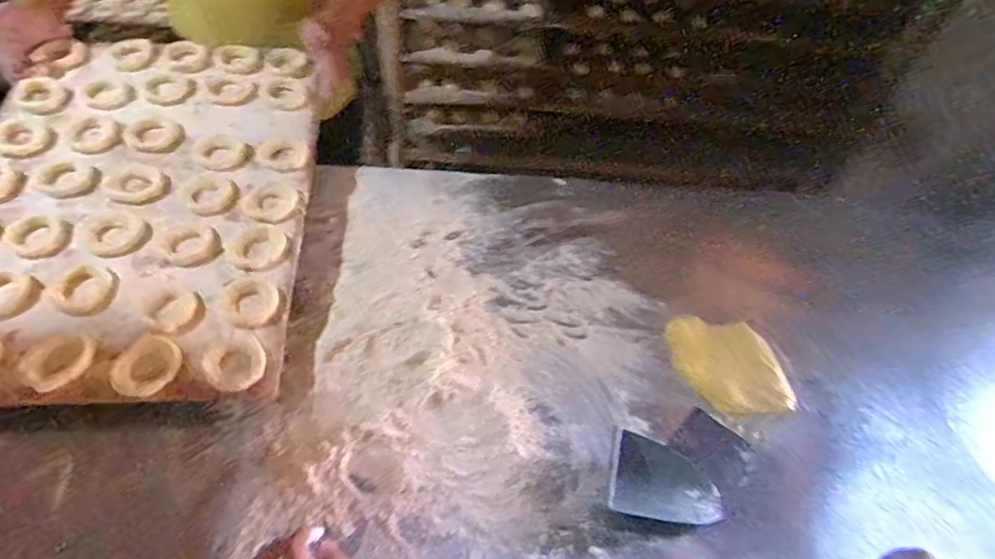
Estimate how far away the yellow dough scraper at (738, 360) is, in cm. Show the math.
Endpoints: (681, 315), (774, 413)
Actual size ≈ 16.1 cm
Size in the image = √((774 − 681)² + (413 − 315)²) = 135 px
Focal length ≈ 580 px
Depth = focal length × actual size / size in the image = 580 × 16.1 / 135 = 69.2 cm
